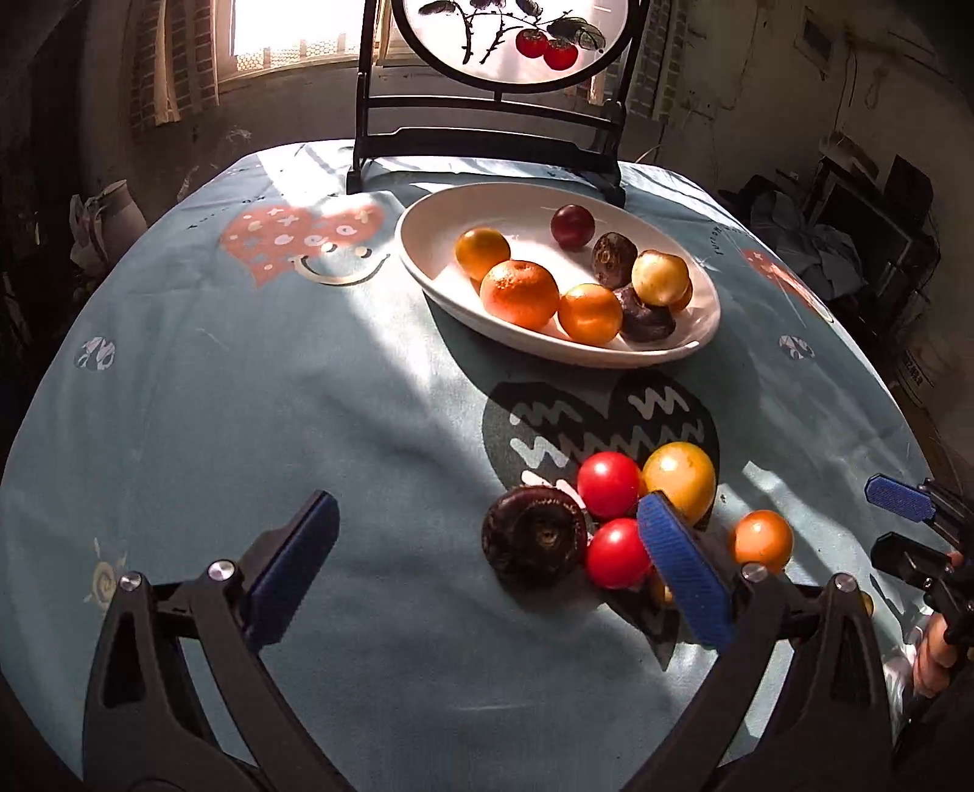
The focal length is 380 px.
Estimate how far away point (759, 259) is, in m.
0.401
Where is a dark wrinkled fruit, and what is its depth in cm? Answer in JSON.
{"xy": [532, 534], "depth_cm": 13.5}
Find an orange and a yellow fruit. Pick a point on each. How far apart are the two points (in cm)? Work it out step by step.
Orange: at (518, 292), depth ≈ 19.9 cm
Yellow fruit: at (677, 471), depth ≈ 14.6 cm
Gap across the image ≈ 11.0 cm
Depth gap = 19.9 - 14.6 = 5.3 cm
Total distance = √(gap across the image² + depth gap²) = √(11.0² + 5.3²) = 12.2 cm
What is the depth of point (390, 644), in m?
0.115
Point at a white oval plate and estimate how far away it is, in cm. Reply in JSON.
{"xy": [518, 210], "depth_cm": 33.9}
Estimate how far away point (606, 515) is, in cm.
15.1
